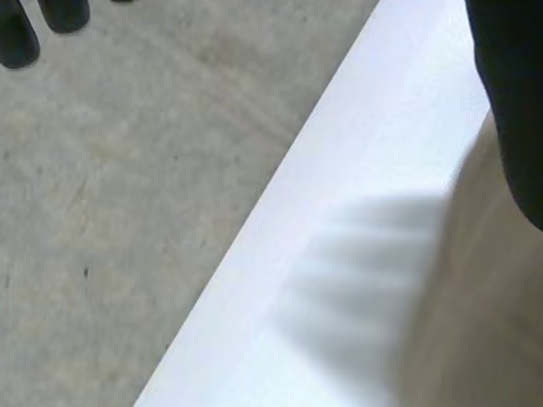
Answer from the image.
the depth at pixel x=258, y=89 in inches? Leave out the unit. -> 20.4
Depth reading at pixel x=13, y=398 in inches? Leave out the unit. -> 17.5
closer to camera: pixel x=292, y=115 or pixel x=52, y=359? -> pixel x=52, y=359
